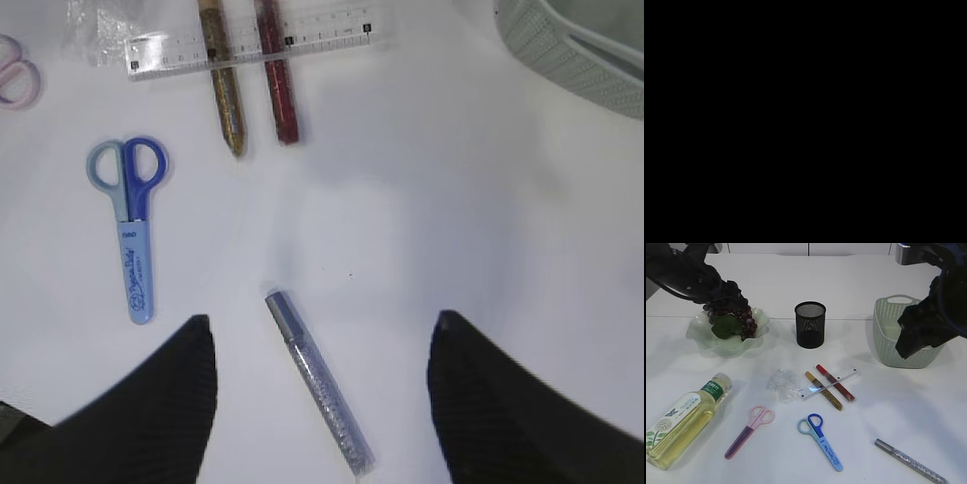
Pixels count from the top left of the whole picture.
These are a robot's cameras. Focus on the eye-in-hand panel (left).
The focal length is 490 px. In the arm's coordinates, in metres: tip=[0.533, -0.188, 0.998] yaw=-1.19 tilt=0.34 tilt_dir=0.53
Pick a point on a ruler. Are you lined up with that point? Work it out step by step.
Ruler: at (252, 45)
Going straight down, the gripper lands at: (330, 235)
Error right in the image ≈ -0.051 m
Error up in the image ≈ 0.124 m
Image right, in the arm's axes = (cos(yaw), sin(yaw)) = (cos(-1.19), sin(-1.19)) = (0.372, -0.928)
Image up, in the arm's axes = (-sin(yaw), cos(yaw)) = (0.928, 0.372)
Move = error right * image right + error up * image up = -0.051 * (0.372, -0.928) + 0.124 * (0.928, 0.372) = (0.096, 0.093) m
New position = tip + move = (0.533, -0.188) + (0.096, 0.093) = (0.629, -0.095) m
Length of the move = sqrt(0.096^2 + 0.093^2) = 0.134 m
Lined up (within 0.02 m)? 0.134 >= 0.02, so no
